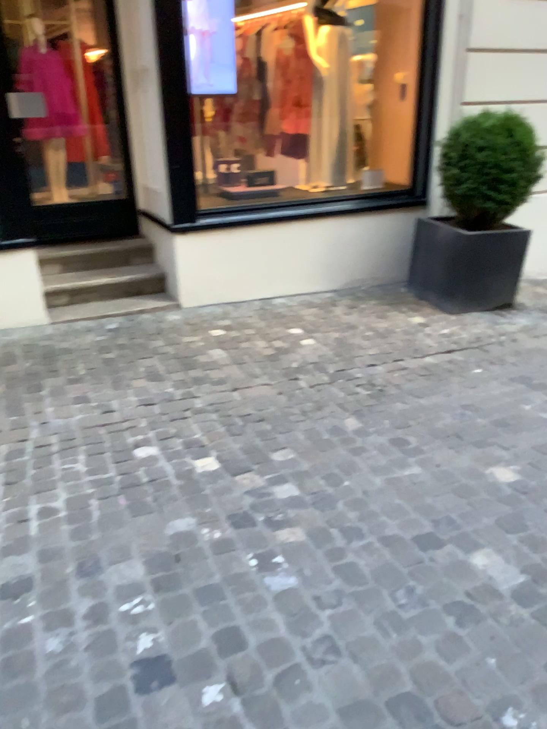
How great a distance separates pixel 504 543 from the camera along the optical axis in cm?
193

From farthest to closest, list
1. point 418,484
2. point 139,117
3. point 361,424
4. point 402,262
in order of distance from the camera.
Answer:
1. point 402,262
2. point 139,117
3. point 361,424
4. point 418,484

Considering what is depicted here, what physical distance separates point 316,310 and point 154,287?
1.25 metres

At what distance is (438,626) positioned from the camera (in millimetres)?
1604

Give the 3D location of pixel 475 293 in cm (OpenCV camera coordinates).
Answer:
(153, -48, 452)

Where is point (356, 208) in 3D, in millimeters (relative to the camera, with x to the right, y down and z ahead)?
(654, -1159, 4688)

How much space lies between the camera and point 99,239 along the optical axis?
4.77 m

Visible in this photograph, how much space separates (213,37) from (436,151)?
1771 mm

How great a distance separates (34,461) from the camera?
8.25 ft

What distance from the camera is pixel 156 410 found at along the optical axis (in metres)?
3.00

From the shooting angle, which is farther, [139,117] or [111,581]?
[139,117]

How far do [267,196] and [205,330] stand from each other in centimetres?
140

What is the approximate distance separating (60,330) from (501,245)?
3.15 metres

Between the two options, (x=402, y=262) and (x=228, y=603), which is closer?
(x=228, y=603)

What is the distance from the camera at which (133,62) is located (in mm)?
4402

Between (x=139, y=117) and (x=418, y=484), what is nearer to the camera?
(x=418, y=484)

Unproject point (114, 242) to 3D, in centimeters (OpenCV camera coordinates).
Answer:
(-126, -91, 477)

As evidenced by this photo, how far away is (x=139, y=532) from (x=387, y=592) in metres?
0.83

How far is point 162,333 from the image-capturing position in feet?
13.0

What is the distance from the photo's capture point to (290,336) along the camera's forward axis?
400cm

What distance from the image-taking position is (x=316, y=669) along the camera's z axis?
4.85 ft

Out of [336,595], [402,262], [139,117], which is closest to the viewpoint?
[336,595]

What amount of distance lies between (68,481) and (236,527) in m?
0.76
